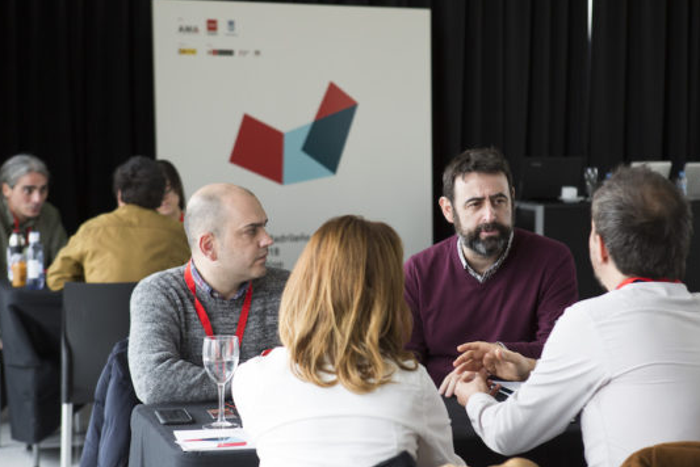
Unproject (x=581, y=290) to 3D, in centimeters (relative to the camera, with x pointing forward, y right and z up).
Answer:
(638, 155, -38)

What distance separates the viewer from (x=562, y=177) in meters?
6.68

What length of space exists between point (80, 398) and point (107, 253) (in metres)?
0.59

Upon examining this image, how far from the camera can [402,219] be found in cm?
637

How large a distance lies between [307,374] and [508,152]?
5.68 metres

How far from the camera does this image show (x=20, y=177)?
4708 millimetres

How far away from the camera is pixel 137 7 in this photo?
5995 millimetres

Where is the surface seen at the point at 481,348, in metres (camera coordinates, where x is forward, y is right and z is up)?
(2.36, 0.33, -0.29)

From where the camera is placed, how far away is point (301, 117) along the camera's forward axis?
6094 mm

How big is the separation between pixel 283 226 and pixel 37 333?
2266mm

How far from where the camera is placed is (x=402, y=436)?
5.29 ft

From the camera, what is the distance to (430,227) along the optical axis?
6.44 m

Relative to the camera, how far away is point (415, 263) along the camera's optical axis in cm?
296

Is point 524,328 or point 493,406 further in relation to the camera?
point 524,328

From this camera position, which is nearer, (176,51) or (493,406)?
(493,406)

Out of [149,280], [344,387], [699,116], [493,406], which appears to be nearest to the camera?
[344,387]

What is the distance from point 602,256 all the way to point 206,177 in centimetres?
424

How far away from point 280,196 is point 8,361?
7.69 feet

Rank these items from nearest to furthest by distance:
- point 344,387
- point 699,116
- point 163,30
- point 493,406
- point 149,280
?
1. point 344,387
2. point 493,406
3. point 149,280
4. point 163,30
5. point 699,116

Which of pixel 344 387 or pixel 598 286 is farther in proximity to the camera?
pixel 598 286

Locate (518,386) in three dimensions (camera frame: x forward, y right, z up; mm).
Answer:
(2346, 415, -377)

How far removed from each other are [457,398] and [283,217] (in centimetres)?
393

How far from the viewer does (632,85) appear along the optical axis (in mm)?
7448
